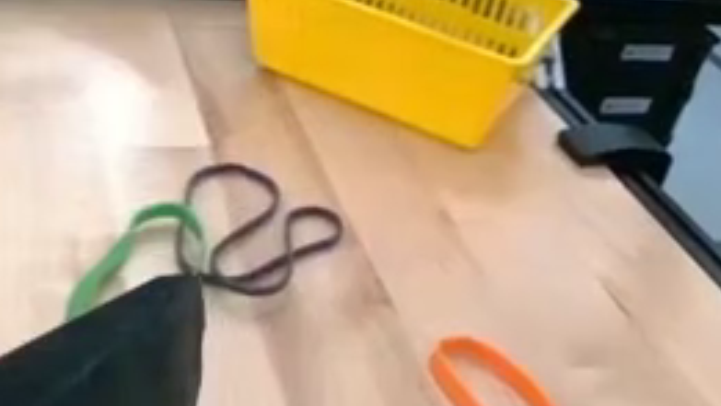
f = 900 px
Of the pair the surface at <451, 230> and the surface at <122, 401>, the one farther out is the surface at <451, 230>.
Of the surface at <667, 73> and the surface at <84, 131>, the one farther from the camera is the surface at <667, 73>.
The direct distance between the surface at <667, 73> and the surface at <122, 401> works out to 64.4 centimetres.
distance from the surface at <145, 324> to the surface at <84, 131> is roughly 31.6 centimetres
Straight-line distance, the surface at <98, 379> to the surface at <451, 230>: 30.0 centimetres.
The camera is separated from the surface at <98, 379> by 8.2 centimetres.
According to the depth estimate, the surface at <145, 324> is 9.2 centimetres from the camera.
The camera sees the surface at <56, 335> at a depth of 9.0 centimetres.
